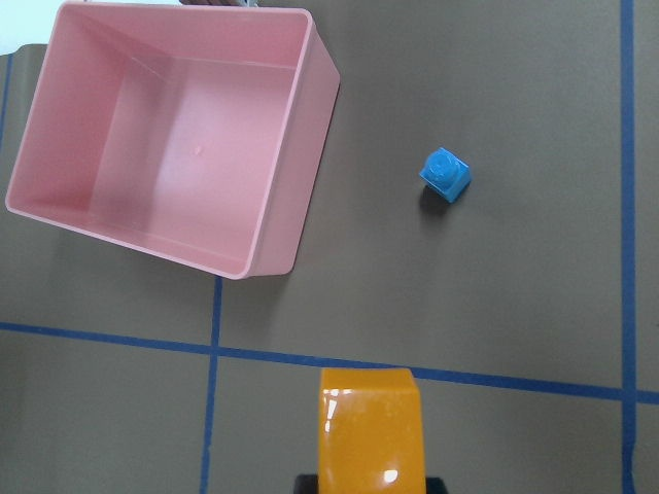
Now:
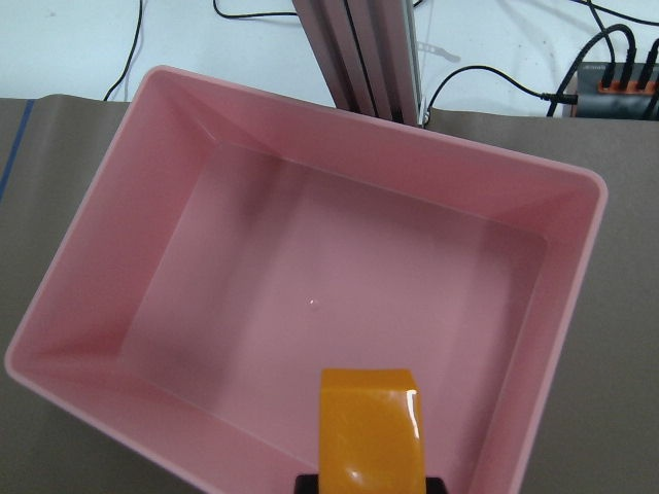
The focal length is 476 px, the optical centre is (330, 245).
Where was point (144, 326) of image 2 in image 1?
[101, 189]
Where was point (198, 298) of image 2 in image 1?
[131, 164]
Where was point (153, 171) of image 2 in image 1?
[82, 78]
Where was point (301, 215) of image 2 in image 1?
[187, 93]
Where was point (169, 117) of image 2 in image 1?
[85, 39]
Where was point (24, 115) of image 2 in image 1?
[8, 66]
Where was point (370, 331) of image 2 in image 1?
[234, 160]
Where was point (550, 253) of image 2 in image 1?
[336, 82]
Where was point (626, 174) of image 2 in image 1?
[387, 17]
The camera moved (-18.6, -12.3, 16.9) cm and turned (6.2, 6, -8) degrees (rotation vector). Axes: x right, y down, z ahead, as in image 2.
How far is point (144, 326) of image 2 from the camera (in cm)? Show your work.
Same point in image 1: (101, 189)
Lens distortion: small
Without the rotation = (101, 189) rotated by (-6.2, -6, 8) degrees = (46, 203)
Shift in y = 203 - 326 = -123 px
Pixels from centre = 203 - 245 = -42 px
Depth = (focal length * move down - pixels from centre * move ahead) / shift = (476 * (-12.3) - (-42) * 16.9) / (-123) = (-5854.8 - (-709.8)) / (-123) = -5145 / (-123) = 41.8 cm
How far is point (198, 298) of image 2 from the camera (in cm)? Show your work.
Same point in image 1: (131, 164)
Lens distortion: small
Without the rotation = (131, 164) rotated by (-6.2, -6, 8) degrees = (84, 182)
Shift in y = 182 - 298 = -116 px
Pixels from centre = 182 - 245 = -63 px
Depth = (focal length * move down - pixels from centre * move ahead) / shift = (476 * (-12.3) - (-63) * 16.9) / (-116) = (-5854.8 - (-1064.7)) / (-116) = -4790.1 / (-116) = 41.3 cm
